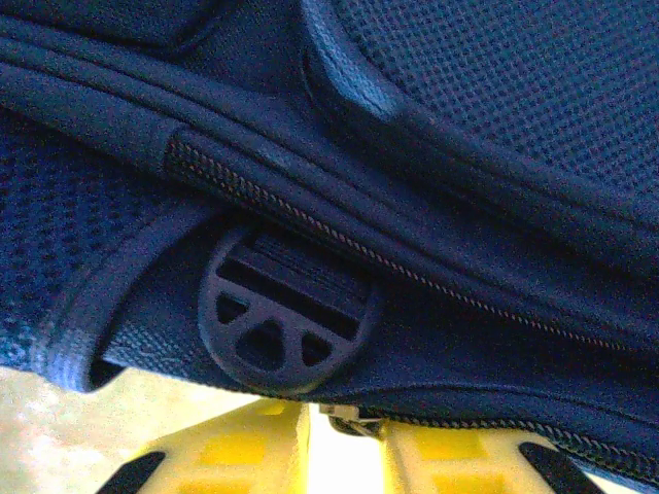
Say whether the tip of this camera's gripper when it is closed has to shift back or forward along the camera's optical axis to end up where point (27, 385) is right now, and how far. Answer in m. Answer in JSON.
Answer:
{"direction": "forward", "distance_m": 0.098}

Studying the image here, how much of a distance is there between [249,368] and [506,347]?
0.145ft

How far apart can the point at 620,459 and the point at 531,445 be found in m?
0.016

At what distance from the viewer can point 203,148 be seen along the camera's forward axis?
71mm

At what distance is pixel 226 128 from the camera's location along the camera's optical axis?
0.071 meters

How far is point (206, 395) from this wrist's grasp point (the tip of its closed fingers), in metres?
0.105

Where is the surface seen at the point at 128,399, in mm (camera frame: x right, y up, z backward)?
(-93, -69, -181)

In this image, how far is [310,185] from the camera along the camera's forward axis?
2.73 inches

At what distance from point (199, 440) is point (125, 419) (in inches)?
5.54

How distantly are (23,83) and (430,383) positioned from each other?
3.64 inches

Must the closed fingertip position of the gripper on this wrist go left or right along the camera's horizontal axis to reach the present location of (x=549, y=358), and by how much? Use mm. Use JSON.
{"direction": "right", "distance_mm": 36}

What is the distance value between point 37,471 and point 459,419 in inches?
8.13

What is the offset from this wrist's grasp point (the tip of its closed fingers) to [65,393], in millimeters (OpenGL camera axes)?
(-127, -32, -94)

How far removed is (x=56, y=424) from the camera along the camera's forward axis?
0.606 ft

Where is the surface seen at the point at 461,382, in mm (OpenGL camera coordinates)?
(22, -23, -67)

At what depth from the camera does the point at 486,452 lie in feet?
0.202

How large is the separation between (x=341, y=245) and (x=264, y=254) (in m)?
0.014

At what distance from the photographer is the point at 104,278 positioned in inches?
2.69

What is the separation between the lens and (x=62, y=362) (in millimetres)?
66

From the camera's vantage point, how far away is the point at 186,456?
0.063 meters

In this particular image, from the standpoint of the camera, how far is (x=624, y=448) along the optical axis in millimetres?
64

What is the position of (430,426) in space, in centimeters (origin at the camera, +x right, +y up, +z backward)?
(1.7, -3.2, -7.0)
